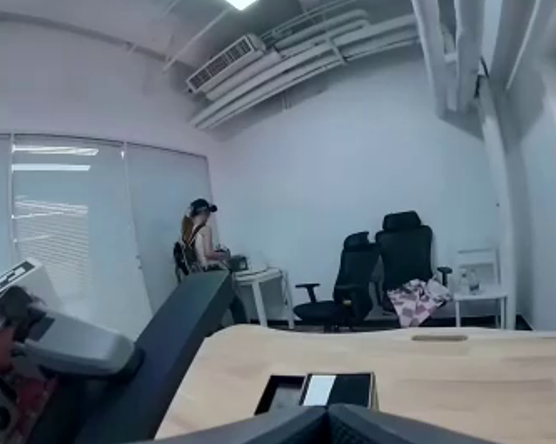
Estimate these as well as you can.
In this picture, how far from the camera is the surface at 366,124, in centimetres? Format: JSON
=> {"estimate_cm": 248.9}
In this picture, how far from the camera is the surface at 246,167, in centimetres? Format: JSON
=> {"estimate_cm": 332.9}
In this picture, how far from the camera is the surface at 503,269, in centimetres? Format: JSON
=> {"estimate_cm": 144.0}
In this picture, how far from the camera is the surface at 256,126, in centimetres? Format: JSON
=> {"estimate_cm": 331.0}
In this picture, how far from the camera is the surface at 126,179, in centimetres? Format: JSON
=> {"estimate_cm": 264.2}
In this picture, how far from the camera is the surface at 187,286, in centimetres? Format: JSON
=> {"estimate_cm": 18.8}
